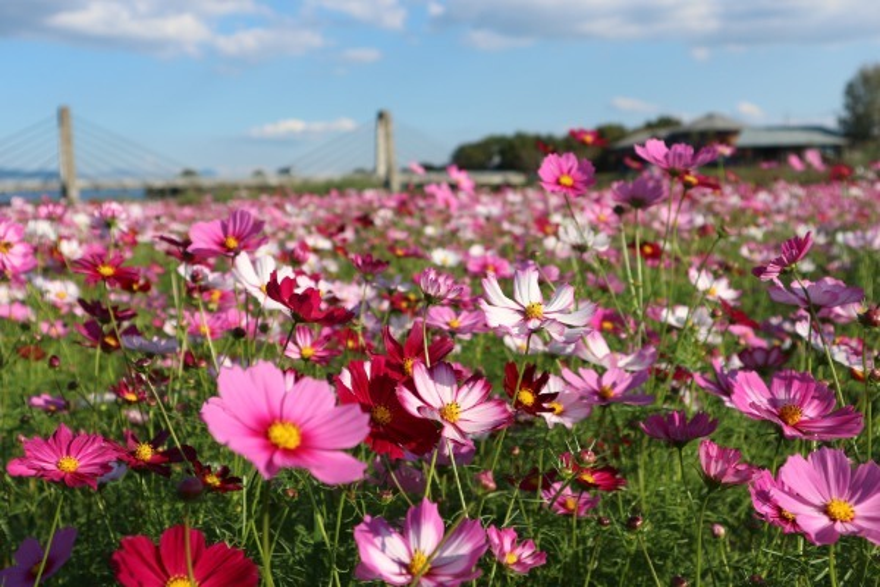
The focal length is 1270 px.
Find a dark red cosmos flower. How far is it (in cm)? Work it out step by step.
Location: (385, 410)
Edges: (348, 364), (421, 454)
Span in pixels = √((421 - 348)² + (454 - 364)²) = 116 px
Actual span ≈ 5.9 cm
Distance from the camera = focal length × actual span / span in pixels = 1270 × 5.9 / 116 = 64.6 cm
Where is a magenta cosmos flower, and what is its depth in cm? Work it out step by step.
Location: (286, 423)
Edges: (211, 398), (365, 465)
Span in pixels = √((365 - 211)² + (465 - 398)²) = 168 px
Actual span ≈ 8.2 cm
Distance from the camera = focal length × actual span / span in pixels = 1270 × 8.2 / 168 = 62.0 cm
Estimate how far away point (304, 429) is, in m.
0.623
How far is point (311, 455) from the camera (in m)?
0.621
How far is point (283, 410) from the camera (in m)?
0.624
